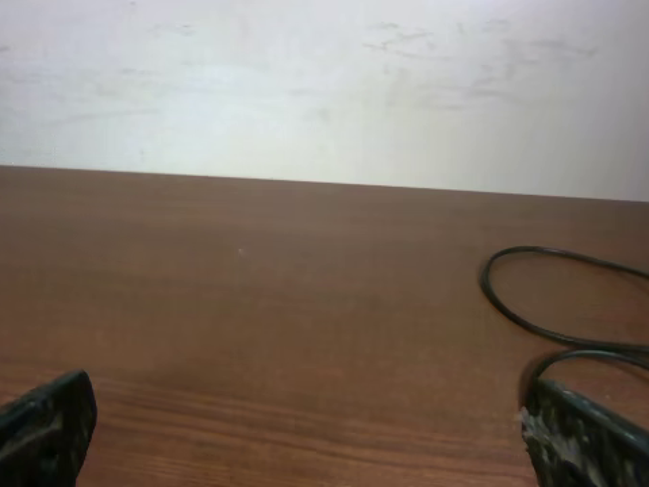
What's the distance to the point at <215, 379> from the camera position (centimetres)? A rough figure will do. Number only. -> 31
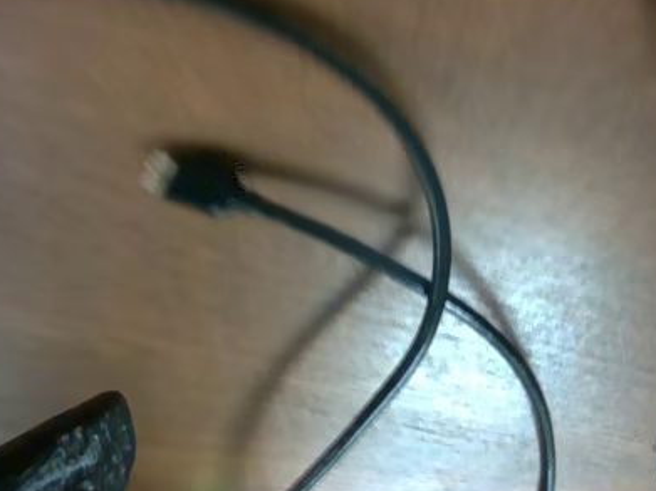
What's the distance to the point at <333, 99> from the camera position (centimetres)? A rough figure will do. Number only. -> 17
